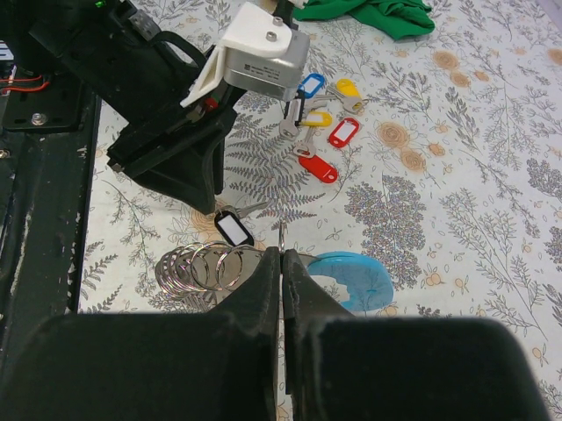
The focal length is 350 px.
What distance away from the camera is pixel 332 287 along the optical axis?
8.71 inches

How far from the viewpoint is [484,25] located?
54.7 centimetres

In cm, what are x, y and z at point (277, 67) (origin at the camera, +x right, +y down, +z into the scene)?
(-0.3, -7.7, 17.9)

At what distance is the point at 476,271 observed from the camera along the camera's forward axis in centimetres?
34.2

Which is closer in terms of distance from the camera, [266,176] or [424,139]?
[266,176]

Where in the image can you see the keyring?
(233, 229)

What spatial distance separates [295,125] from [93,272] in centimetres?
25.5

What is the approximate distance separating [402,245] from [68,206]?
0.33 m

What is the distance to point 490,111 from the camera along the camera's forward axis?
0.45 meters

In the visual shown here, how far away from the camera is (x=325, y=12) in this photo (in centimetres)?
48.7

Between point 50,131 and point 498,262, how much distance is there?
0.48 m

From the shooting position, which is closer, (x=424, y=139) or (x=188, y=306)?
(x=188, y=306)

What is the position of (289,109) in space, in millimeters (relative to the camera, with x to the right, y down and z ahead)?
(6, -123, 400)

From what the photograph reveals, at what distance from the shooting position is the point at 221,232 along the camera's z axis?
32.6 centimetres

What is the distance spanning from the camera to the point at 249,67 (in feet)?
0.60

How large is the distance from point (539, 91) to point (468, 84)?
11.0cm

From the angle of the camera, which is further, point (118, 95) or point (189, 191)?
point (189, 191)

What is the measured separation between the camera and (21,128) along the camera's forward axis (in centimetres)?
34.6
